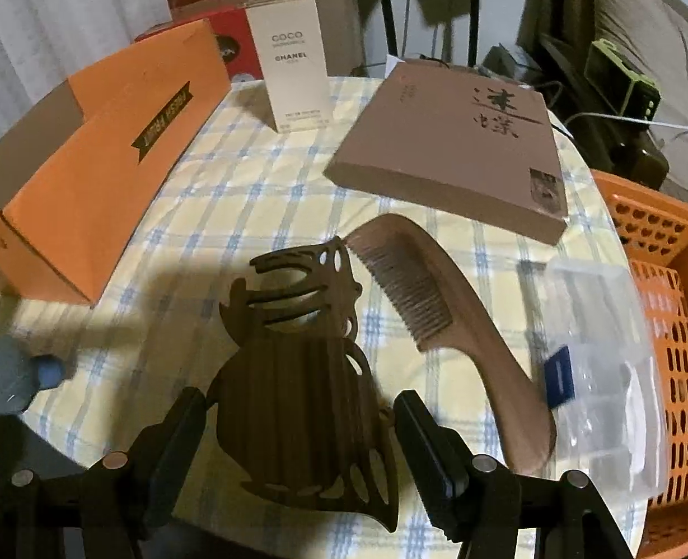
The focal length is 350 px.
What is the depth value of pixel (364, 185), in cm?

roughly 21.5 centimetres

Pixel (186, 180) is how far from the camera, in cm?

roughly 24.3 centimetres

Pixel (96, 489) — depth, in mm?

roughly 51 millimetres

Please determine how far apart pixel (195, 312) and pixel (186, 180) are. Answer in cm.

roughly 12.7 centimetres

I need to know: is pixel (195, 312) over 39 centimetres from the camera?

no

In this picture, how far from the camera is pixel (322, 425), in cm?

roughly 11.1 centimetres

